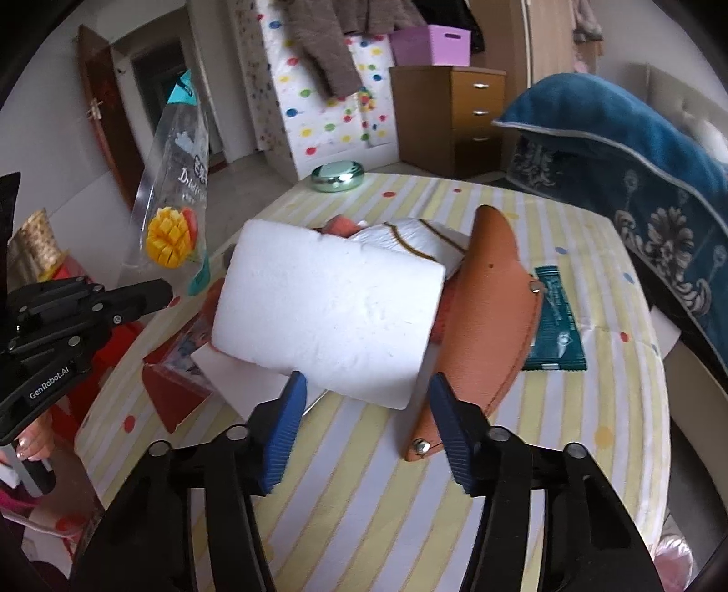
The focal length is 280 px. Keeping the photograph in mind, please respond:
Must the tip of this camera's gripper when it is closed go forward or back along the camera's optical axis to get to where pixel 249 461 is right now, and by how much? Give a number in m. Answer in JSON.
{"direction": "back", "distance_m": 0.063}

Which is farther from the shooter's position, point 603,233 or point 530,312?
point 603,233

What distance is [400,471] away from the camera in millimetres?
117

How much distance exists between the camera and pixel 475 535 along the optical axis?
0.089m

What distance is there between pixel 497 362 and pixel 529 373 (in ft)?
0.105

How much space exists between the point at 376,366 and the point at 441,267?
5.4 cm

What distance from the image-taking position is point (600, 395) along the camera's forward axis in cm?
11.9

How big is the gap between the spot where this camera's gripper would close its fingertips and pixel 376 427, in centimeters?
2.4

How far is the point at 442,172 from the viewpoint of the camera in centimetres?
124.3

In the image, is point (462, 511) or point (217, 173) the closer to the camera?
point (462, 511)

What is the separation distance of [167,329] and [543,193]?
1.879ft

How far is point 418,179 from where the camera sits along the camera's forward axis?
327mm

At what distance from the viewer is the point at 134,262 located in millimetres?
111

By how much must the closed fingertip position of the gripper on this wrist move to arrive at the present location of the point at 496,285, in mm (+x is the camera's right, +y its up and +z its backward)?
(66, 49, -6)

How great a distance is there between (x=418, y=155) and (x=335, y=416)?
149.4 cm

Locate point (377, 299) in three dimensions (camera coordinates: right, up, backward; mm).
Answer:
(4, 4, -119)

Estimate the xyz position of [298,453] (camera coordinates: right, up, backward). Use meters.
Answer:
(-0.035, -0.073, -0.128)

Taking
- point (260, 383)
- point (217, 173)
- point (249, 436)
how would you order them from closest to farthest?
point (249, 436), point (260, 383), point (217, 173)

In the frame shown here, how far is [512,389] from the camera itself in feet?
0.445

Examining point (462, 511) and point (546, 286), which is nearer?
point (462, 511)

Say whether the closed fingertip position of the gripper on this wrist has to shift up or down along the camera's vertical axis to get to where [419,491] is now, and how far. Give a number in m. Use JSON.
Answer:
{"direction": "down", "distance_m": 0.047}

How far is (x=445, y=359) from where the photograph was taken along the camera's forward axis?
0.129m

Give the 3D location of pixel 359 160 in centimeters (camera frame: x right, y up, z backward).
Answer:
(-4.3, 80.4, -136.0)

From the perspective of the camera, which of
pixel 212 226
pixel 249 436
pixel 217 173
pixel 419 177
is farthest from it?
pixel 217 173

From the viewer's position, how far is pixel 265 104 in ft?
3.763

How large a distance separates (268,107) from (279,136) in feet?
0.641

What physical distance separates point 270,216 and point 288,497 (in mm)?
292
